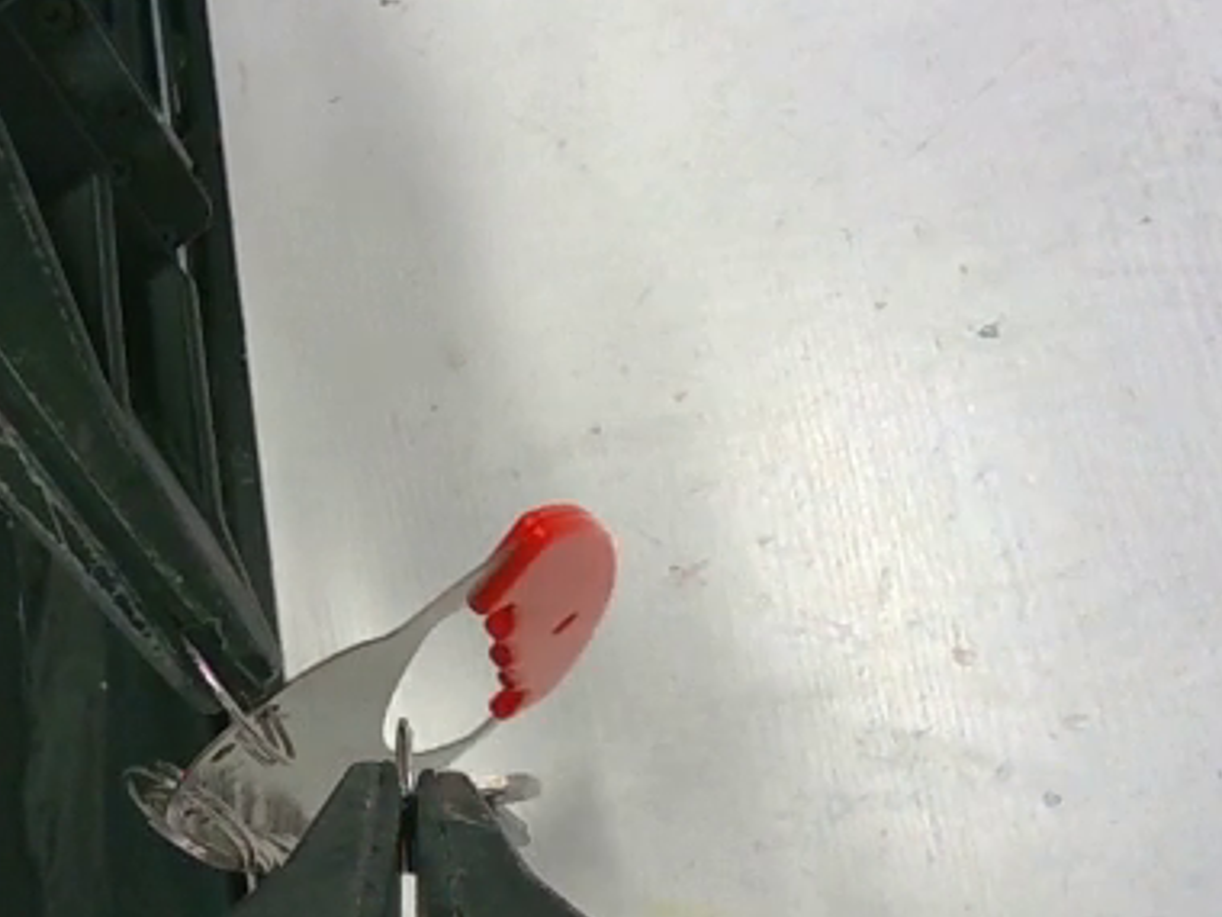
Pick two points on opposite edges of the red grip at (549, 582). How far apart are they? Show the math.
Real size ≈ 2.7 cm
Edge pixels: (496, 668), (590, 518)
Size in the image = sqrt((590 - 496)^2 + (668 - 518)^2) = 177 px
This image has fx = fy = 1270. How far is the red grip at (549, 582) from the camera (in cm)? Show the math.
Distance = focal length * real size / size in the image = 1270 * 2.7 / 177 = 19.4 cm
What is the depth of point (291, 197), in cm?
42.5
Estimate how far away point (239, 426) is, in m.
0.414
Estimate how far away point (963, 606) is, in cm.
34.4
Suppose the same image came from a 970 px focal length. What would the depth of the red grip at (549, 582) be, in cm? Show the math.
Distance = focal length * real size / size in the image = 970 * 2.7 / 177 = 14.8 cm
